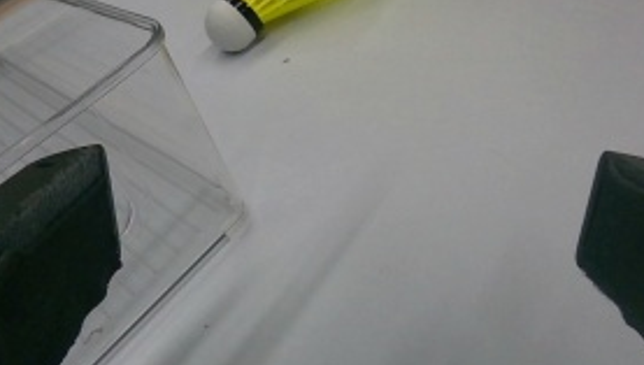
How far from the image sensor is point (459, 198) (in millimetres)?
173

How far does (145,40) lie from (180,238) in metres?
0.071

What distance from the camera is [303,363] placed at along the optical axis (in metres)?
0.146

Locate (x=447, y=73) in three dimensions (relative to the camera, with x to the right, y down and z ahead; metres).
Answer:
(0.054, -0.047, 0.219)

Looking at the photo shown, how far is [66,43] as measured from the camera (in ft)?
0.637

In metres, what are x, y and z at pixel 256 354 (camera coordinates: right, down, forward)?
(-0.020, 0.052, 0.151)

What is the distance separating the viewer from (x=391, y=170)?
0.189 meters

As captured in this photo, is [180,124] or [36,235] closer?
[36,235]

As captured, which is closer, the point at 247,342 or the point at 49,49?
the point at 247,342

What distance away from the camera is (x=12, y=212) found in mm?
69

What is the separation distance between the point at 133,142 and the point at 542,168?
0.435 feet

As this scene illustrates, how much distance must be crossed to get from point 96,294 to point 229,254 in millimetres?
97

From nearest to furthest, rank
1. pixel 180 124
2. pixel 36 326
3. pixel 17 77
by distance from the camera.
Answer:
pixel 36 326 < pixel 180 124 < pixel 17 77

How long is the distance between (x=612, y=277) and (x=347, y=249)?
0.314 ft

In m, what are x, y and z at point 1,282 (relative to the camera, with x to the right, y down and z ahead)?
(-0.041, 0.013, 0.063)

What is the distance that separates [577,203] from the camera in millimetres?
163

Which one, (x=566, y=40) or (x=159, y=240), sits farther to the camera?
(x=566, y=40)

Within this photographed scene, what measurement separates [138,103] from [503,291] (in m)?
0.115

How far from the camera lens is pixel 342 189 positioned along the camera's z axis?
188mm

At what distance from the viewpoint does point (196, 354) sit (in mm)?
155

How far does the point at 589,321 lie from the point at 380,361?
58 mm

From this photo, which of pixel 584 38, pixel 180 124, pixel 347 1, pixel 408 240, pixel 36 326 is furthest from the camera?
pixel 347 1

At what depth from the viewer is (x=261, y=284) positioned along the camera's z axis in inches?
6.60
